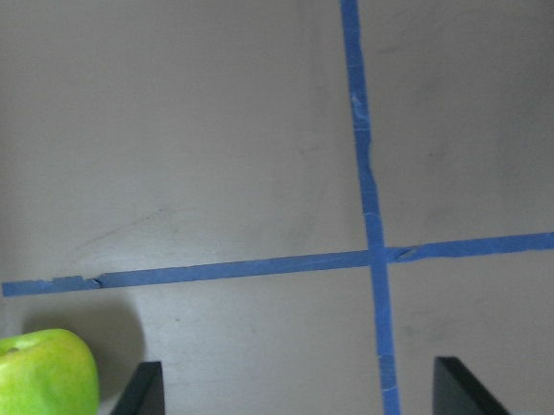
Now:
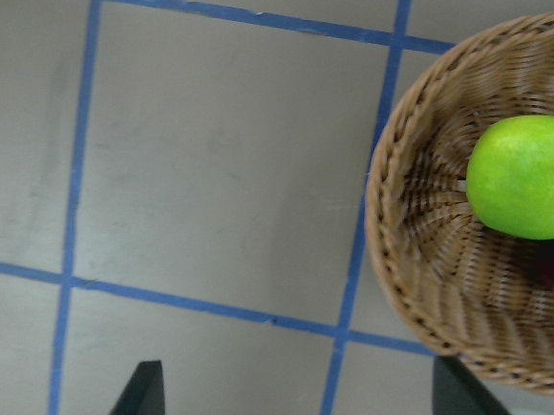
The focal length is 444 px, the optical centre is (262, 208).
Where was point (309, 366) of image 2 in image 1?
out of view
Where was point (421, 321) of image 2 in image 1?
out of view
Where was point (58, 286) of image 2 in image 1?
[366, 268]
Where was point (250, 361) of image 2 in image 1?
out of view
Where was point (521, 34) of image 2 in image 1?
out of view
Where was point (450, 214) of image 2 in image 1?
out of view
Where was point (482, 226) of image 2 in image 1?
out of view
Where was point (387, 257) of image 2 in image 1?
out of view
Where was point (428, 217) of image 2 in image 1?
out of view
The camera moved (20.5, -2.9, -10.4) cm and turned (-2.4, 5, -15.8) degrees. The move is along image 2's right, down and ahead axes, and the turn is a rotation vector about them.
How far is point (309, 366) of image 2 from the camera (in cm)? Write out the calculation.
Same point in image 1: out of view, so can't triangulate
Estimated depth ≈ 37.4 cm
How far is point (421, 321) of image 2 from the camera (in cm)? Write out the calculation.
Same point in image 1: out of view, so can't triangulate
Estimated depth ≈ 29.4 cm
